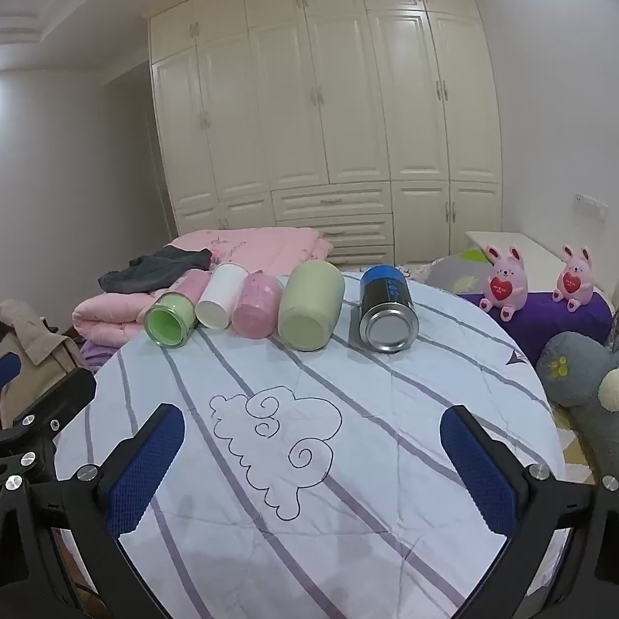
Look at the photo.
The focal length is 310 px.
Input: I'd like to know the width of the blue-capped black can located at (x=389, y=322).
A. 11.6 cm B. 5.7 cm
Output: B. 5.7 cm
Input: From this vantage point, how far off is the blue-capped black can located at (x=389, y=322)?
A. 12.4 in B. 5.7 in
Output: A. 12.4 in
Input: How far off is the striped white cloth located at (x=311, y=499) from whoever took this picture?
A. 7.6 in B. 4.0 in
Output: A. 7.6 in
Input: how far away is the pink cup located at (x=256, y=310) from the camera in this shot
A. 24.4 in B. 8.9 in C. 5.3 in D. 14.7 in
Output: D. 14.7 in
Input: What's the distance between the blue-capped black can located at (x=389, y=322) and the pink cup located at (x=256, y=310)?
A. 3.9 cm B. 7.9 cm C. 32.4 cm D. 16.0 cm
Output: D. 16.0 cm
